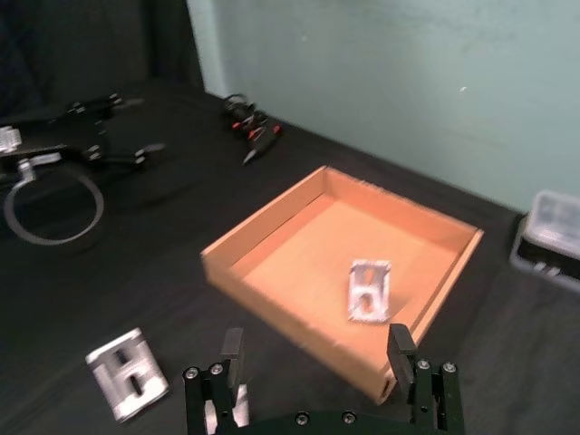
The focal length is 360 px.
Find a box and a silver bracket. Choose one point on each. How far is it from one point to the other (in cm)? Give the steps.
Box: at (283, 263), depth: about 38.1 cm
Silver bracket: at (123, 366), depth: about 28.0 cm
Gap in the image plane: about 14.3 cm
Depth gap = 38.1 - 28.0 = 10.1 cm
Total distance = sqrt(gap in the image plane^2 + depth gap^2) = sqrt(14.3^2 + 10.1^2) = 17.5 cm
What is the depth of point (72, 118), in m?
0.37
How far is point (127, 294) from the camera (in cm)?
35.0
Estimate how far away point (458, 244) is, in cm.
38.6
